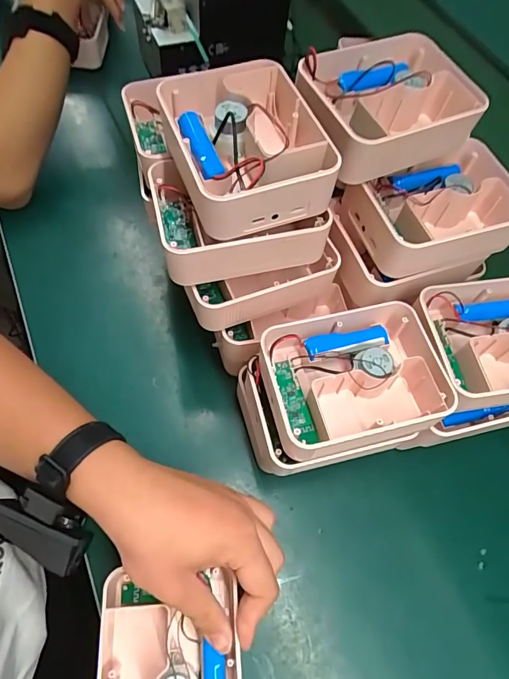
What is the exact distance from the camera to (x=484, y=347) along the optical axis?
357 mm

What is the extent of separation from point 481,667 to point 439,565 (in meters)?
0.076

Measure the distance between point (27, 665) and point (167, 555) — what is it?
226 mm

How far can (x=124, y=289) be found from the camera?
492mm

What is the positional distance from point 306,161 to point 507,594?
391 mm

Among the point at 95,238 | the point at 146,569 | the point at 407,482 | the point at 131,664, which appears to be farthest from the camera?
the point at 95,238

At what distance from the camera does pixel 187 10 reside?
1.884 ft

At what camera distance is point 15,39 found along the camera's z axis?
0.464 meters

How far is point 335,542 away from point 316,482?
0.053m

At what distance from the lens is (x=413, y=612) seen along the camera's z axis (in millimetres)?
355

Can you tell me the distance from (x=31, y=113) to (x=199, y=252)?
44.2 centimetres

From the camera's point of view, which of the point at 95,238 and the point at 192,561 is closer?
the point at 192,561

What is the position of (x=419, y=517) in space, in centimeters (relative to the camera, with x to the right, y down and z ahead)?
(15.1, 16.3, 39.3)

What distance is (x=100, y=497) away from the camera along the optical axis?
0.935 ft

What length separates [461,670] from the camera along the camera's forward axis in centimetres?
33.7

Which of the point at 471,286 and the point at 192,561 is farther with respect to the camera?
the point at 471,286

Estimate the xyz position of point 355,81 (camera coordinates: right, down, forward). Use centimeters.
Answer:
(7.8, -19.9, 34.4)

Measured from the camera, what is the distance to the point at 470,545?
0.384 m

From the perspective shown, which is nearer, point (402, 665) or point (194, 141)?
point (194, 141)

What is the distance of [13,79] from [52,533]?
1.720 ft

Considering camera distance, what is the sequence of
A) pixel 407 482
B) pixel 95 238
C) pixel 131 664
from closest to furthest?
pixel 131 664 < pixel 407 482 < pixel 95 238

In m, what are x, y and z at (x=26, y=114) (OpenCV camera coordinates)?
(-0.299, -0.295, 0.574)

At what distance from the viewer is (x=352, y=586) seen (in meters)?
0.363
